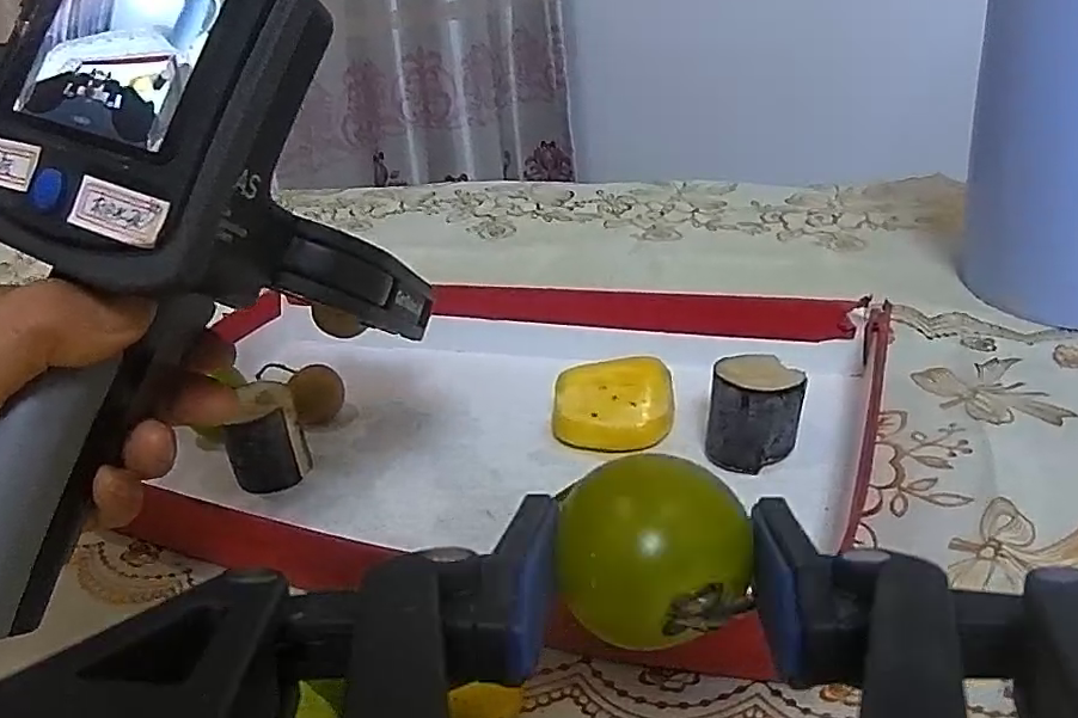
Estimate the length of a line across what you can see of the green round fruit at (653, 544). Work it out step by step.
Physical size: about 3.0 cm
Endpoints: (653, 454), (653, 649)
Size in the image = 649 - 454 = 195 px
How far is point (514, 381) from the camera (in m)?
0.404
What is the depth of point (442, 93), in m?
1.337
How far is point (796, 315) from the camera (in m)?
0.390
